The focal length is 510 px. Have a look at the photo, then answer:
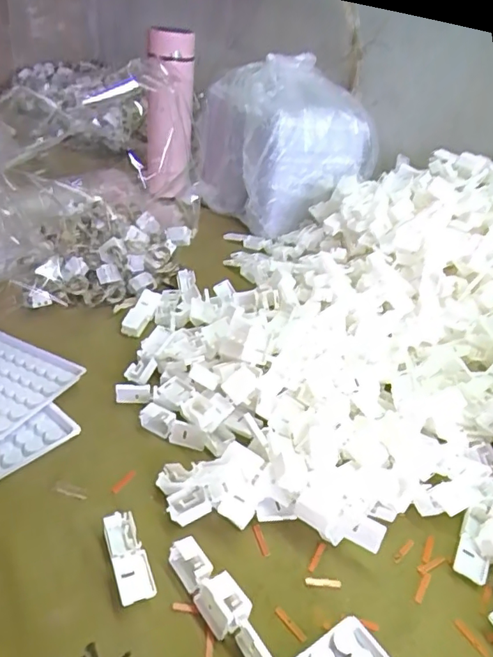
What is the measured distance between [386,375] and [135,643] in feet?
0.880

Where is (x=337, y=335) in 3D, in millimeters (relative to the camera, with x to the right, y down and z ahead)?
(78, 6, 439)

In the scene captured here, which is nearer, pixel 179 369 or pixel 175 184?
pixel 179 369

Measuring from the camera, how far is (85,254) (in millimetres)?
536

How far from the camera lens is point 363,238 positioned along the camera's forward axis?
22.36 inches

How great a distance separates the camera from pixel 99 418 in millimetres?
402

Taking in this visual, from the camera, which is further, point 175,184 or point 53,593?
point 175,184

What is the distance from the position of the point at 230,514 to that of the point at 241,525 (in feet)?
0.038

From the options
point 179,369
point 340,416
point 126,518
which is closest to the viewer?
point 126,518

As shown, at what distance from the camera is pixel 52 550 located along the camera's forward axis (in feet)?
1.009

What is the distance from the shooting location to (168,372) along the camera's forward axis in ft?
1.411

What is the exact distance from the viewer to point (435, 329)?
1.574 ft

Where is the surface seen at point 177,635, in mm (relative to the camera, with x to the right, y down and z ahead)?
(-37, 166, 277)

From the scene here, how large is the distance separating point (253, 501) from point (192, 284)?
11.19 inches

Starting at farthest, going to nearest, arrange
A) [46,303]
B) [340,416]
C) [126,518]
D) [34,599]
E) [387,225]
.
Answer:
1. [387,225]
2. [46,303]
3. [340,416]
4. [126,518]
5. [34,599]

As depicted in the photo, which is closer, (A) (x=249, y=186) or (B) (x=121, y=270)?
(B) (x=121, y=270)

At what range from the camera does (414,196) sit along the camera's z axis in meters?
0.580

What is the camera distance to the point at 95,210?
1.825ft

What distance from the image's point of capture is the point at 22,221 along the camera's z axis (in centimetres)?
56.2

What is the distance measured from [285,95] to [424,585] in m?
0.570

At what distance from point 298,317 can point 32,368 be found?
226 millimetres

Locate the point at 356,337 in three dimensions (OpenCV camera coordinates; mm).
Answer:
(98, 8, 459)

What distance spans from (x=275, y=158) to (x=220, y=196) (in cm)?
14.9
